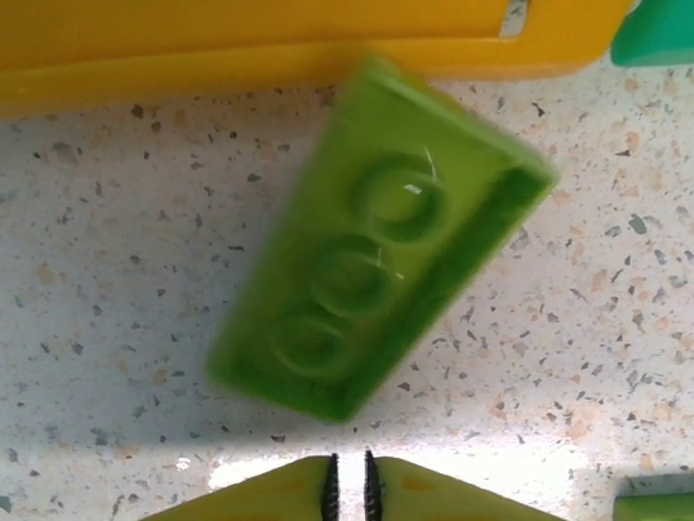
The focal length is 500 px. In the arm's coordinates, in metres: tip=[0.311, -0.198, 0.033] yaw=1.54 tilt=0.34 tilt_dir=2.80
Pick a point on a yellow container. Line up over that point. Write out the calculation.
Yellow container: pixel (192, 40)
Going straight down, the gripper lands at: (342, 432)
Error right in the picture ≈ -0.023 m
Error up in the picture ≈ 0.072 m
Picture right, in the arm's axes = (cos(yaw), sin(yaw)) = (cos(1.54), sin(1.54)) = (0.031, 1.000)
Picture up, in the arm's axes = (-sin(yaw), cos(yaw)) = (-1.000, 0.031)
Move = error right × picture right + error up × picture up = -0.023 × (0.031, 1.000) + 0.072 × (-1.000, 0.031) = (-0.073, -0.021) m
New position = tip + move = (0.311, -0.198) + (-0.073, -0.021) = (0.238, -0.219) m
Distance to move = √((-0.073)² + (-0.021)²) = 0.076 m
Lined up before moving (within 0.02 m)? 0.076 ≥ 0.02, so no
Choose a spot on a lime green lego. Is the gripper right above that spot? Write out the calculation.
Lime green lego: pixel (378, 240)
Going straight down, the gripper lands at: (342, 432)
Error right in the picture ≈ 0.005 m
Error up in the picture ≈ 0.044 m
Picture right, in the arm's axes = (cos(yaw), sin(yaw)) = (cos(1.54), sin(1.54)) = (0.031, 1.000)
Picture up, in the arm's axes = (-sin(yaw), cos(yaw)) = (-1.000, 0.031)
Move = error right × picture right + error up × picture up = 0.005 × (0.031, 1.000) + 0.044 × (-1.000, 0.031) = (-0.044, 0.006) m
New position = tip + move = (0.311, -0.198) + (-0.044, 0.006) = (0.267, -0.192) m
Distance to move = √((-0.044)² + 0.006²) = 0.044 m
Lined up (within 0.02 m)? 0.044 ≥ 0.02, so no
